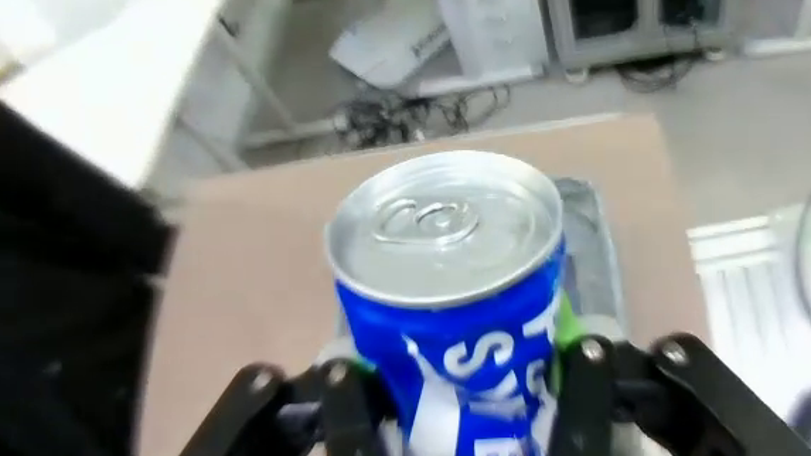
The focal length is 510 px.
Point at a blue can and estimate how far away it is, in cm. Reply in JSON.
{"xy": [450, 303], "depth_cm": 9.4}
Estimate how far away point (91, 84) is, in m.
0.969
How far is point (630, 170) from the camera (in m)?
0.493
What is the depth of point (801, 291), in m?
0.468
